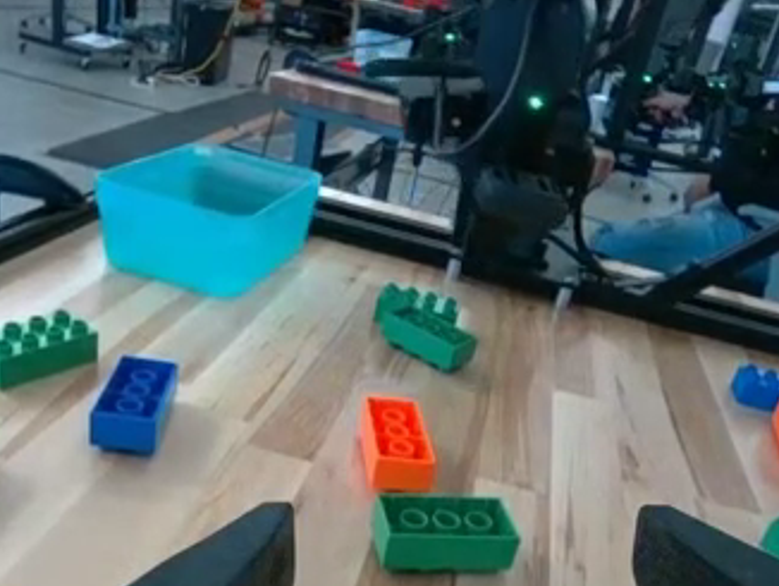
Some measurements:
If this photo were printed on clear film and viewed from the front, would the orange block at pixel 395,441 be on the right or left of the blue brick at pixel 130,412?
right
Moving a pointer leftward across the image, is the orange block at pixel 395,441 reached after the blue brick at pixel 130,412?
no
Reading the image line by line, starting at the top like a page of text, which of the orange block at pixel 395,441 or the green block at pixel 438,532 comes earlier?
the orange block
